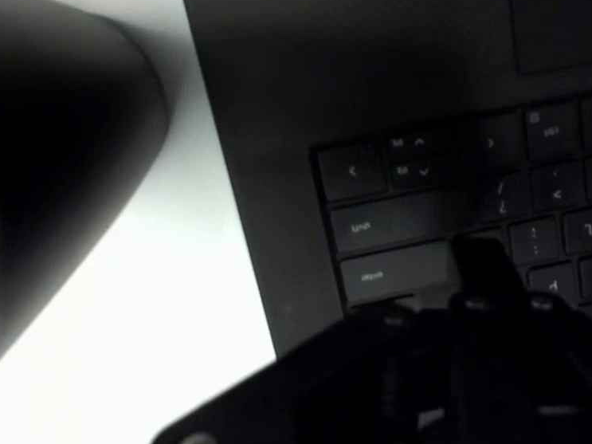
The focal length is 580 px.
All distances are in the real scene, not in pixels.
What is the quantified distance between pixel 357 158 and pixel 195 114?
53 millimetres

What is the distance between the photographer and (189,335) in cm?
21.1

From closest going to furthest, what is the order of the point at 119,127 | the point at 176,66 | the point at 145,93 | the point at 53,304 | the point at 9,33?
the point at 9,33 → the point at 119,127 → the point at 145,93 → the point at 176,66 → the point at 53,304

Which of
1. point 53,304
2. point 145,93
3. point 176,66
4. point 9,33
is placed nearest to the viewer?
point 9,33

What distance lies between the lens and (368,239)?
0.20 m

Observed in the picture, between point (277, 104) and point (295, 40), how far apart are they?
0.02 metres

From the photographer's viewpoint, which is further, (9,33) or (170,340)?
(170,340)

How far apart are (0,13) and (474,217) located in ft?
0.48

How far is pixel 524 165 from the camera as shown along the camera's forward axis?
191 millimetres

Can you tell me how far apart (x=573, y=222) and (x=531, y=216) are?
0.049 feet

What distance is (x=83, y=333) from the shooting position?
211 mm

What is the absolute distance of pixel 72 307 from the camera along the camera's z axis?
20.8 centimetres

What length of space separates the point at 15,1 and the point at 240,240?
0.10 metres

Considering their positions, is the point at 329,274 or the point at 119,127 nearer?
the point at 119,127

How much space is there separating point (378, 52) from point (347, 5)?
1.7cm

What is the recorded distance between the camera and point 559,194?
0.19 metres

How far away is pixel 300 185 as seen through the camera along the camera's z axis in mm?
192

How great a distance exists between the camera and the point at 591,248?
0.647 ft

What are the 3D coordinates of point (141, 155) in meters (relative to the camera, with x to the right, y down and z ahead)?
(-0.040, -0.018, 0.160)

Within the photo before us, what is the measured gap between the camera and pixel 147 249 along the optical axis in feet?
0.66

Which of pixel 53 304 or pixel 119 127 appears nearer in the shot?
pixel 119 127

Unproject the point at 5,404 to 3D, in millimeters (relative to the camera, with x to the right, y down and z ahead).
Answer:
(-101, 64, 219)

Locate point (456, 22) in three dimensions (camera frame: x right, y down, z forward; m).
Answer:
(0.050, -0.062, 0.177)
